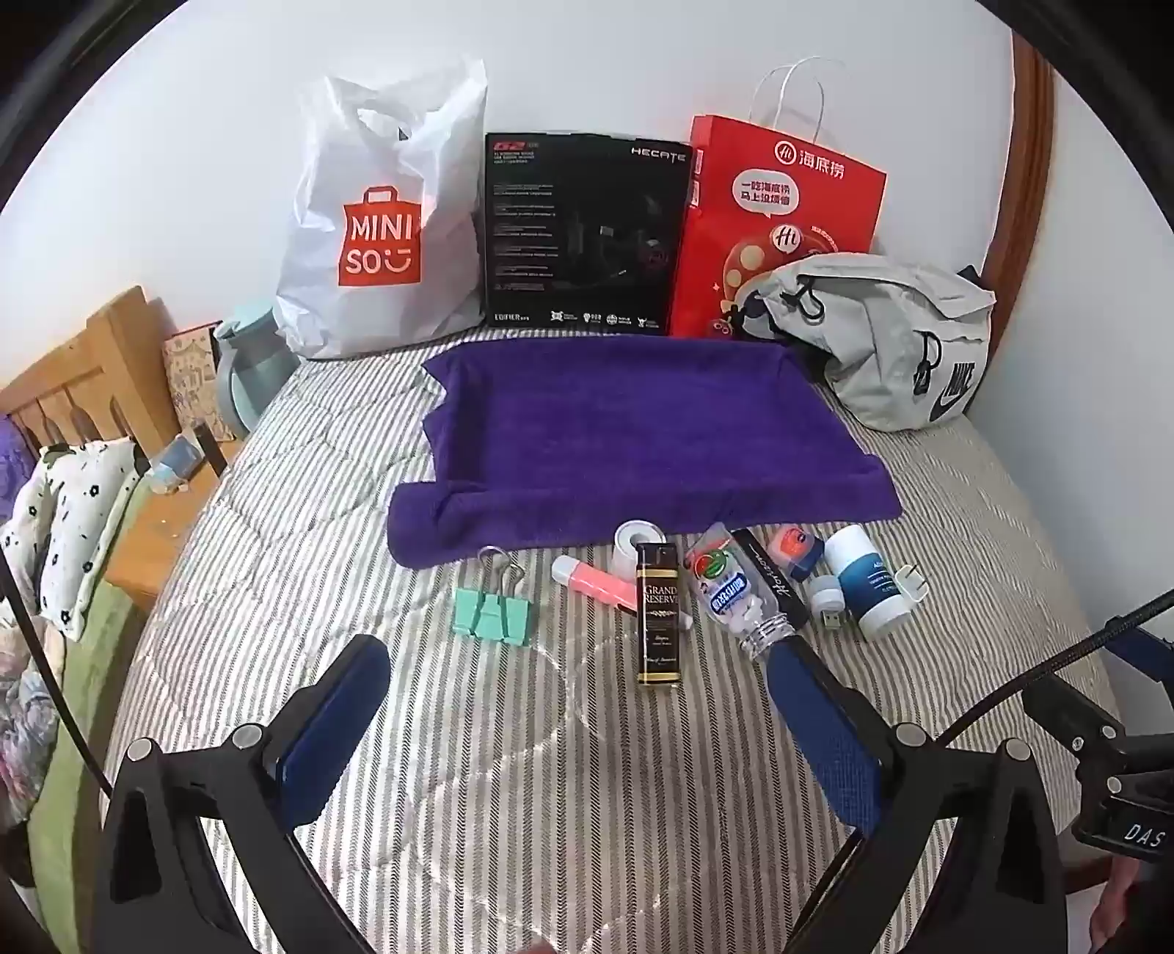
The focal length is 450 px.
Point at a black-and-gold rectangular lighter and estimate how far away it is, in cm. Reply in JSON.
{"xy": [658, 564], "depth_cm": 23.9}
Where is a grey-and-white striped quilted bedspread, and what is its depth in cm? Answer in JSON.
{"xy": [519, 796], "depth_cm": 18.4}
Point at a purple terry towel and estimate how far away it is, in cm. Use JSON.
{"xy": [556, 442], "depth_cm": 35.0}
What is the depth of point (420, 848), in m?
0.160
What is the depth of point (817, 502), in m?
0.299
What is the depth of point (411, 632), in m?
0.241
